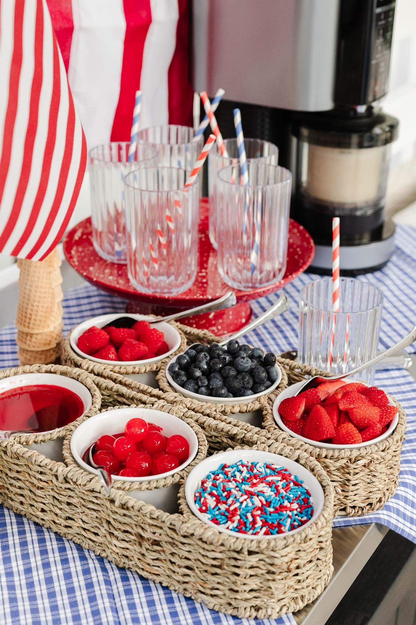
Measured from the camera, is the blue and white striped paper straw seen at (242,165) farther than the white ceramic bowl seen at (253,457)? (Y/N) Y
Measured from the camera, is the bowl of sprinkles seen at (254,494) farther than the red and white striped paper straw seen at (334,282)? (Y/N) N
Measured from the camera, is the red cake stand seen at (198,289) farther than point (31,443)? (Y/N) Y
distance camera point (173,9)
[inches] about 56.1 inches
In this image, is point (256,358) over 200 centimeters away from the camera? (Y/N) N
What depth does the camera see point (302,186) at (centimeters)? about 148.9 centimeters
